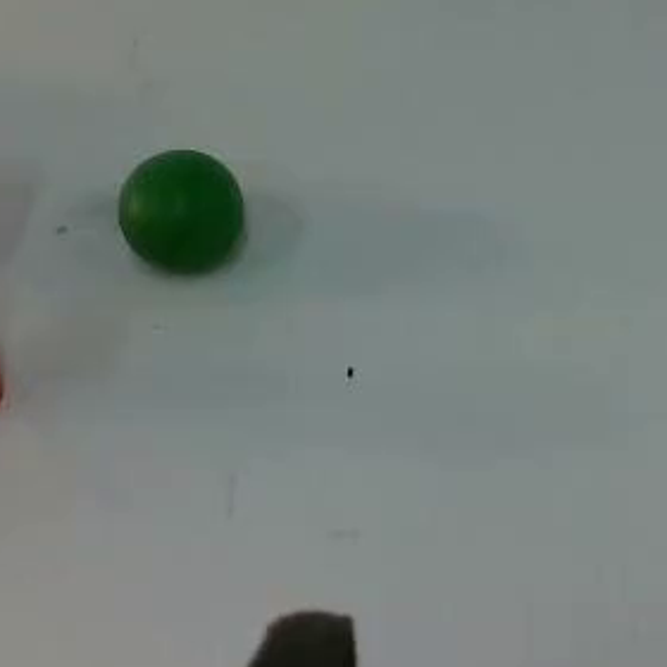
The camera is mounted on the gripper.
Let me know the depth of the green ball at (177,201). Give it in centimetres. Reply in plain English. In camera coordinates, the green ball at (177,201) has a depth of 50.3 cm.
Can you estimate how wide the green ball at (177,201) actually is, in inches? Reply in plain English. To grasp the green ball at (177,201), the gripper must open about 1.7 in.
